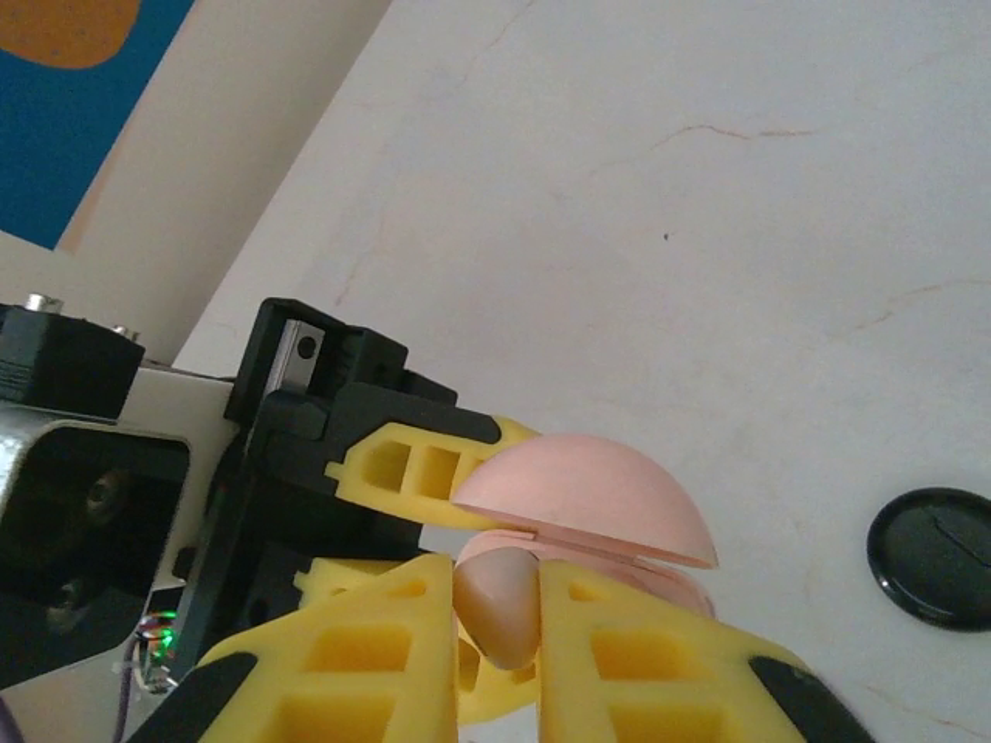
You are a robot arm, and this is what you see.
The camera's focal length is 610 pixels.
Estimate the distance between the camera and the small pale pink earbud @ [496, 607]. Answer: 8.2 centimetres
